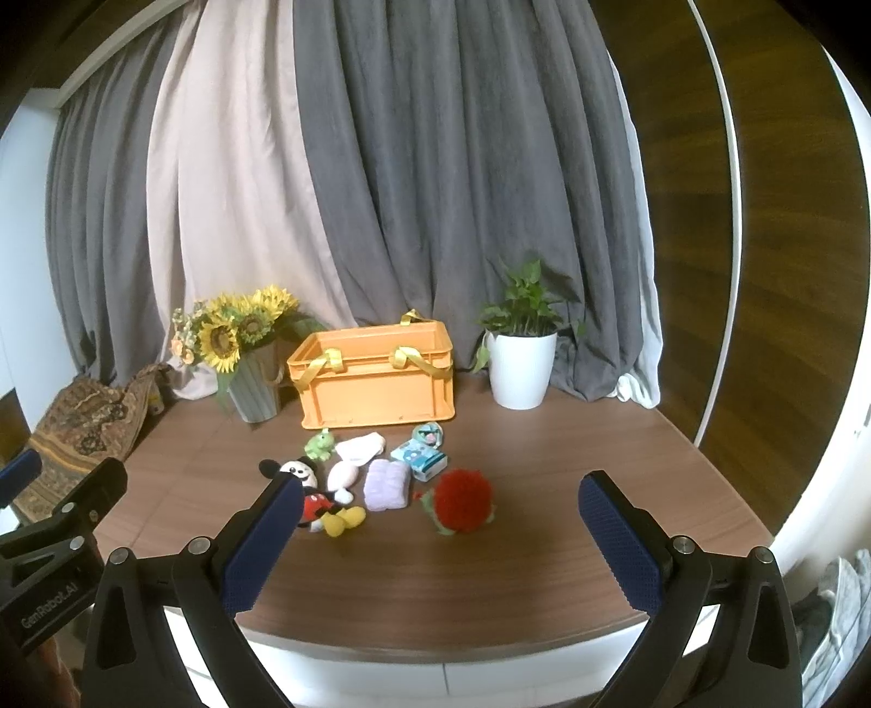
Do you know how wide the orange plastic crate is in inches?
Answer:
11.1
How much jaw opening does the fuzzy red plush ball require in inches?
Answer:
3.2
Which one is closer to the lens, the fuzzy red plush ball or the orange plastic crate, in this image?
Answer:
fuzzy red plush ball
